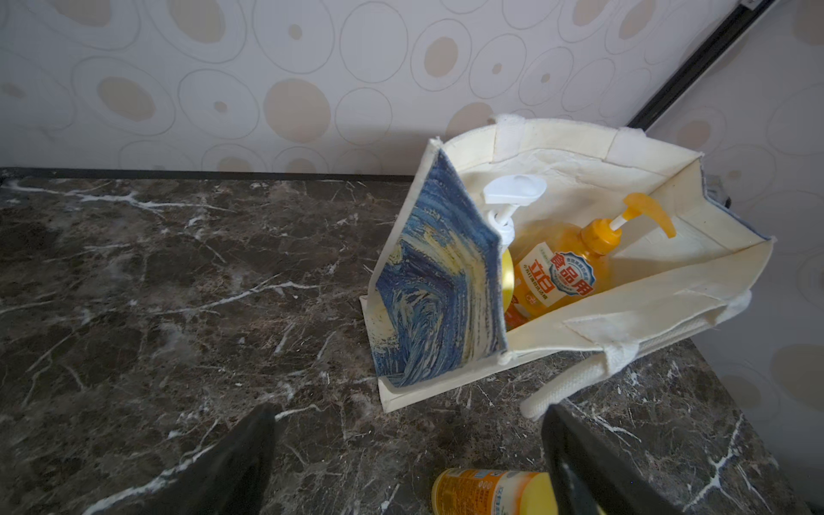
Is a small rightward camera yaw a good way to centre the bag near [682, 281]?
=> yes
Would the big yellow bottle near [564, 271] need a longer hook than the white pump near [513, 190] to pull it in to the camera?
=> yes
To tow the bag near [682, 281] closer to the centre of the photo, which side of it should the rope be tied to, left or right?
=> left
